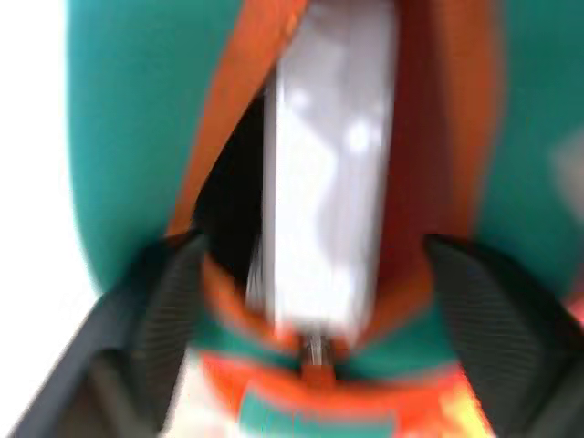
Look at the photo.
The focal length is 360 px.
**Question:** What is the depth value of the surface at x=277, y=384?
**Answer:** roughly 12.2 centimetres

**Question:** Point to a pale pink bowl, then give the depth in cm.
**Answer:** I can't tell, because I don't see any pale pink bowl.

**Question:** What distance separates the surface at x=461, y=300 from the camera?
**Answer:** roughly 8.1 centimetres

